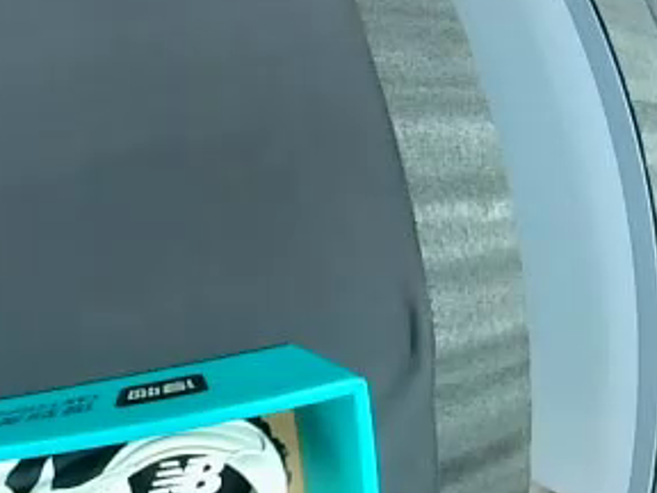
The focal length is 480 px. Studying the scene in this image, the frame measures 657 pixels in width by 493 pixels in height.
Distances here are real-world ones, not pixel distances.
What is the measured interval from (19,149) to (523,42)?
2.563 ft

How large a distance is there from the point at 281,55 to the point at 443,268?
0.763ft

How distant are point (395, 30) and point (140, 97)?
0.250 m

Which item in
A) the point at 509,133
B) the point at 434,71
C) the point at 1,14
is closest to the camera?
the point at 1,14

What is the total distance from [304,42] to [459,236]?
0.726ft

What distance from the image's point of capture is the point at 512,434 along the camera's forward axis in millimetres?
456

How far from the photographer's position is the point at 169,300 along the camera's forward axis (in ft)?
1.136

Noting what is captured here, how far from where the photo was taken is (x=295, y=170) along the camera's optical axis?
1.276 feet

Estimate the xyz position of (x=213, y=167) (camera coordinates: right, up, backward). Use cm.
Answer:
(-8.7, 6.3, -36.6)

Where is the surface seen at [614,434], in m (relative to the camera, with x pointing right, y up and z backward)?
(0.510, -0.284, -0.676)

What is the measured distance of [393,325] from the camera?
40.8cm

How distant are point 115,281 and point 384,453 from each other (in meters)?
0.271

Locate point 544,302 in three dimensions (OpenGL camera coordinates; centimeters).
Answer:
(40.6, -8.7, -83.3)

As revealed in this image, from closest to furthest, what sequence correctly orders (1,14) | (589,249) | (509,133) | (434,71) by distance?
(1,14) < (434,71) < (589,249) < (509,133)

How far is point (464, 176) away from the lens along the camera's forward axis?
45.0 cm

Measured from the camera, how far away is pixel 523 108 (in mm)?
794

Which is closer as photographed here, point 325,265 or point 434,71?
point 325,265

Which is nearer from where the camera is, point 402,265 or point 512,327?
point 402,265

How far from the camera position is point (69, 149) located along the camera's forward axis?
0.329m

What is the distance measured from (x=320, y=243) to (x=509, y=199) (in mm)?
216

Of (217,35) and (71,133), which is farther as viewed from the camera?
(217,35)

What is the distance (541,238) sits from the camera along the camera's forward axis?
0.817 meters

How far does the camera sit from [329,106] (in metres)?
0.405
